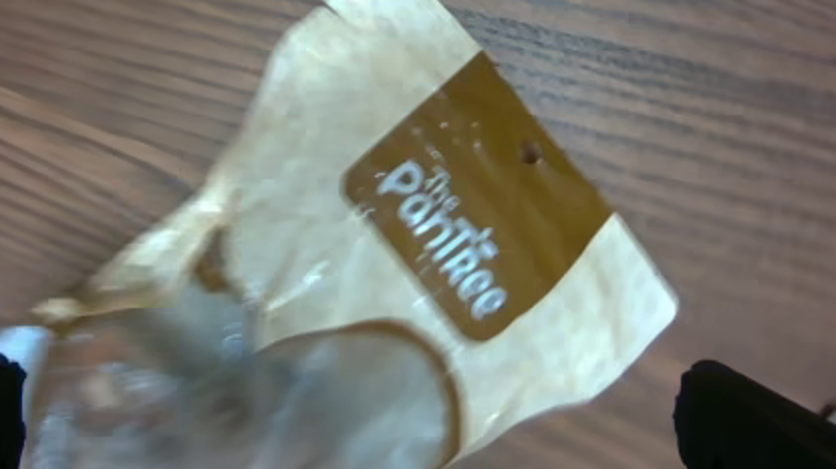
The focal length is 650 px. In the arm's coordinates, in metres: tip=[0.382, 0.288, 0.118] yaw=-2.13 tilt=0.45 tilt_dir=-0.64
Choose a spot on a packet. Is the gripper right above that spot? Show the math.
Packet: at (395, 292)
Spot straight below the gripper: (350, 262)
Gap right in the image: about 0.016 m
Gap up in the image: about -0.010 m
Image right, in the arm's axes = (cos(yaw), sin(yaw)) = (cos(-2.13), sin(-2.13)) = (-0.531, -0.848)
Image up, in the arm's axes = (-sin(yaw), cos(yaw)) = (0.848, -0.531)
Move = gap right * image right + gap up * image up = 0.016 * (-0.531, -0.848) + (-0.010) * (0.848, -0.531) = (-0.017, -0.008) m
New position = tip + move = (0.382, 0.288) + (-0.017, -0.008) = (0.365, 0.280) m
Length of the move = sqrt((-0.017)^2 + (-0.008)^2) = 0.019 m
Lined up (within 0.02 m)? 0.019 < 0.02, so yes
